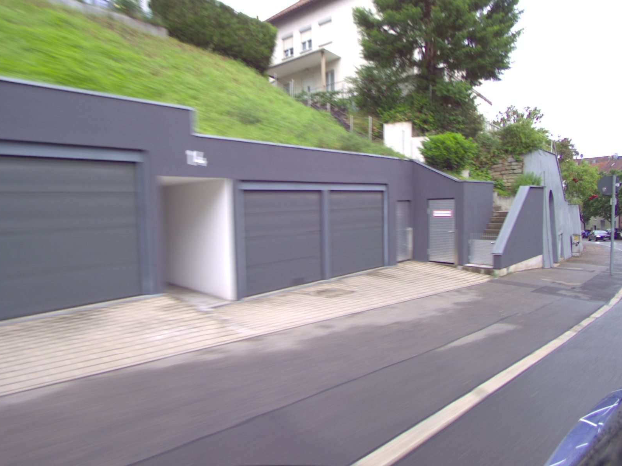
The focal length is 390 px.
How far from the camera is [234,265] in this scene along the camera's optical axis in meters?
7.81

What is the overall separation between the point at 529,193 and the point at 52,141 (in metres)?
12.8

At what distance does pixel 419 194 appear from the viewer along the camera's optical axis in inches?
506

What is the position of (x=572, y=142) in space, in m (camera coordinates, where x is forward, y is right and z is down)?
(27.57, 17.66, -5.92)

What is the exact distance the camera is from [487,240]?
1186 centimetres

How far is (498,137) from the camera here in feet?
50.5

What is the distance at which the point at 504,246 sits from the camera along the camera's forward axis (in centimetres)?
1129

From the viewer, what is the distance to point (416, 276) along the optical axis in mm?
10367

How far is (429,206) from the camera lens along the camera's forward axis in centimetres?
1263

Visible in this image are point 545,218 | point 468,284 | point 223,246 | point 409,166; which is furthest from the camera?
point 545,218

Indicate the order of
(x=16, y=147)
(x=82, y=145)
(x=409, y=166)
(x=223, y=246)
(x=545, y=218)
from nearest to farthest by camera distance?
(x=16, y=147)
(x=82, y=145)
(x=223, y=246)
(x=409, y=166)
(x=545, y=218)

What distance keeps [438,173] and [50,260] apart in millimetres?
10633

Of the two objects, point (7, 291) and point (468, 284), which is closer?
point (7, 291)

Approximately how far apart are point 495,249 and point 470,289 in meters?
3.16

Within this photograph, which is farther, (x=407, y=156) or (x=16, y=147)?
(x=407, y=156)

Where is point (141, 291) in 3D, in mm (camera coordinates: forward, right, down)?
(6548, -2968, 986)

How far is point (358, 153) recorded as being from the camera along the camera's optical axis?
10690 mm

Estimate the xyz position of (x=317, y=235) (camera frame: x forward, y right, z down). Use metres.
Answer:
(9.82, 0.14, 0.05)

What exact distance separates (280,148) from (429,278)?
16.0 ft

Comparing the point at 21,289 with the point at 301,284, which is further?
the point at 301,284

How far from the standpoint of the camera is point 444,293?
27.1 ft

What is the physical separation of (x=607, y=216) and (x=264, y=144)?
299ft

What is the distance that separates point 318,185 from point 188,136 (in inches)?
144
